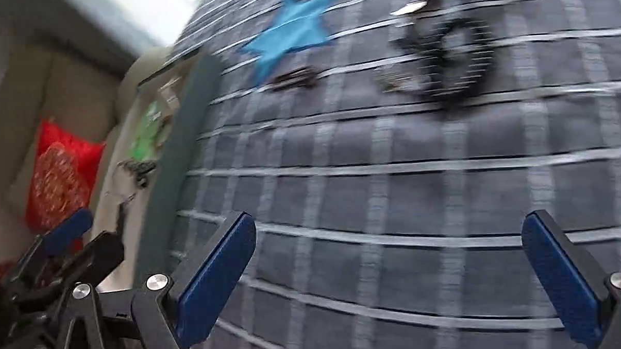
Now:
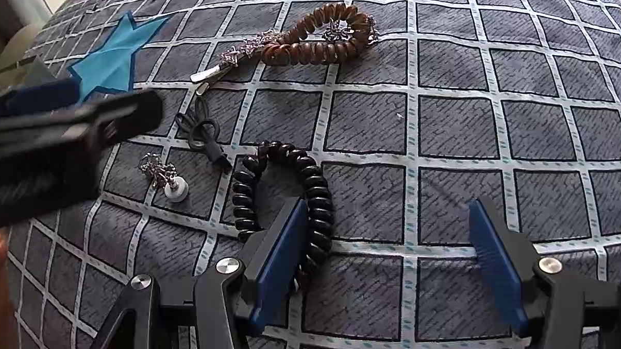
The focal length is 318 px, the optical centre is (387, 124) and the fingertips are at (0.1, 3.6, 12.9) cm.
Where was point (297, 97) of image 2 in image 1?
[491, 10]
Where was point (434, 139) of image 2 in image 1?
[593, 19]
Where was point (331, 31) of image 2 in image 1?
out of view
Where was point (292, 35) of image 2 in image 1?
out of view
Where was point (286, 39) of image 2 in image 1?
out of view
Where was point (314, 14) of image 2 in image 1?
out of view
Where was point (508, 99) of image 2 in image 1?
out of view
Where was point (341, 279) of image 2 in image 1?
[561, 111]
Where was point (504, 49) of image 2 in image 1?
out of view
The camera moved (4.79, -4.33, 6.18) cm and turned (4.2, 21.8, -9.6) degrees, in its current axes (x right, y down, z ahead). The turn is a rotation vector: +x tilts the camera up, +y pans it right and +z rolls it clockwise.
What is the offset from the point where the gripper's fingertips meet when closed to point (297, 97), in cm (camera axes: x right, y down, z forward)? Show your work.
In image 1: (491, 10)
Lens distortion: too large to triangulate
Depth by eye: about 15.7 cm
Right of the camera: about -4.6 cm
Down from the camera: about -1.4 cm
Offset = (right, down, depth) - fingertips = (-4.6, -1.4, 15.7) - (0.1, 3.6, 12.9) = (-4.7, -5.0, 2.8) cm
If I closed now, would that point be between the fingertips? no
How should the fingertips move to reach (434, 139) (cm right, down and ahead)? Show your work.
In image 1: (593, 19)
Lens distortion: too large to triangulate
Depth by eye: about 14.4 cm
Right of the camera = (x - centre x) * depth / focal length = (434 - 387) * 14.4 / 318 = 2.1 cm
Down from the camera = (y - centre y) * depth / focal length = (139 - 124) * 14.4 / 318 = 0.7 cm
Offset = (right, down, depth) - fingertips = (2.1, 0.7, 14.4) - (0.1, 3.6, 12.9) = (2.0, -2.9, 1.5) cm
If I closed now, would that point be between the fingertips? no
